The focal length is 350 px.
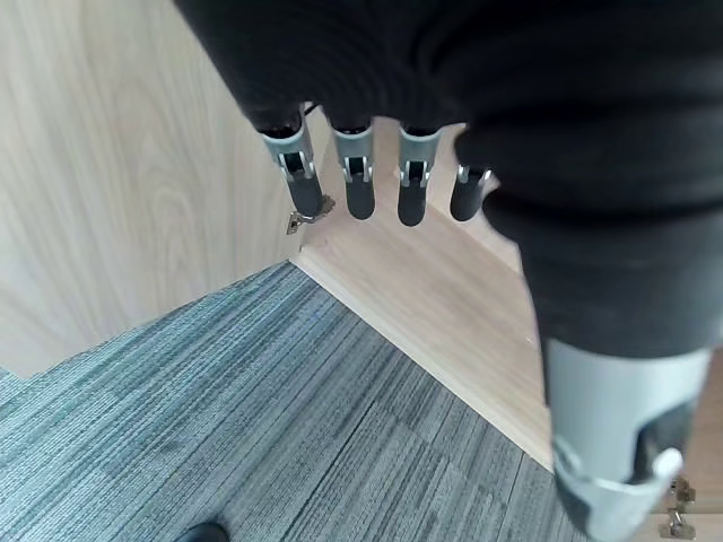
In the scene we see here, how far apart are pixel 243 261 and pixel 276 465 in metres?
0.258

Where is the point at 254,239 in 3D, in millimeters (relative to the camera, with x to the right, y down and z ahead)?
(-144, -63, 442)

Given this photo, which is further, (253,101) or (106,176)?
(106,176)

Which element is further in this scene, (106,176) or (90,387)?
(90,387)

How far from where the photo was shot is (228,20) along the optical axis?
0.199ft

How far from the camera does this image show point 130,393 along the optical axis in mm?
411

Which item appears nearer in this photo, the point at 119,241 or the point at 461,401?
the point at 119,241

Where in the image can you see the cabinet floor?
(453, 304)

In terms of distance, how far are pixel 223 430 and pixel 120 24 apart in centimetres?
39.5

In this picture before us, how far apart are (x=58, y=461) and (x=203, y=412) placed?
14.1 cm

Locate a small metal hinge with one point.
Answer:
(293,224)

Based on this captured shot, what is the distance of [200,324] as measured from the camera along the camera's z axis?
1.552 feet

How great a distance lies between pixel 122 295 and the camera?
0.352 m

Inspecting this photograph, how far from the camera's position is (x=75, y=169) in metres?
0.231

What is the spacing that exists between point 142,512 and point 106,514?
33 mm

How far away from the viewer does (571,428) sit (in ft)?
0.225

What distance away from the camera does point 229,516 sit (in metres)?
0.390

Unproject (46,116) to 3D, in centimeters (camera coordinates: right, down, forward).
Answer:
(-18.3, -9.8, 19.8)

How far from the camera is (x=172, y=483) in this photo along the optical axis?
386 mm
